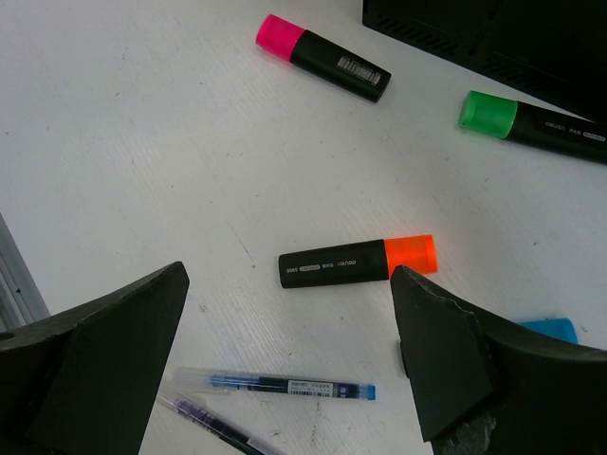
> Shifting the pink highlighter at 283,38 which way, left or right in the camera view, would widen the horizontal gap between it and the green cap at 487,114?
left
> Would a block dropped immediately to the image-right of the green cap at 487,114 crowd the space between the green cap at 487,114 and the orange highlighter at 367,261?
no
